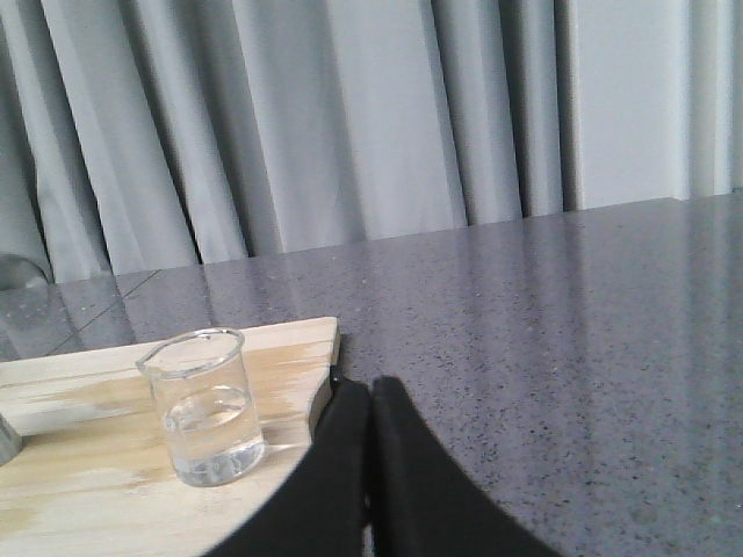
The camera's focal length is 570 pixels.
You point straight at the wooden board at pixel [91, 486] after moving 5.4 in to the left and 5.1 in down.
Looking down the gripper's axis, the fingertips are behind the wooden board by 5.0 in.
